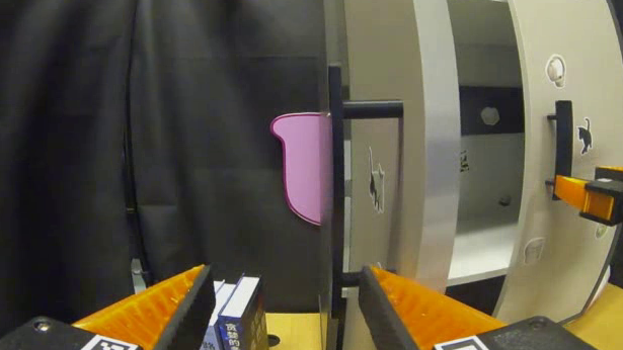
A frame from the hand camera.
### So how far away from us is the surface at <184, 281> in this picture in cm? No need to be exact. Tell me briefly.
Looks like 13 centimetres.

### I'm wondering how far the surface at <87, 295> is from the surface at <435, 104>. Answer in cm. No need to be exact. Tell me briefly.
~70 centimetres

### depth of the surface at <126, 21>
Answer in cm. No need to be exact. Answer in a sentence.
That's 52 centimetres.

### Which one is closer to the lens, the surface at <184, 4> or the surface at <87, 295>, in this image? Tell me briefly.
The surface at <87, 295>, it seems.

### Where along the depth axis is the surface at <435, 104>, counting from the camera in cm? No need to be exact. Answer in a sentence.
I'd estimate 11 centimetres.

### closer to camera: the surface at <258, 256> or the surface at <134, 37>? Answer in a sentence.
The surface at <134, 37> sits closer.

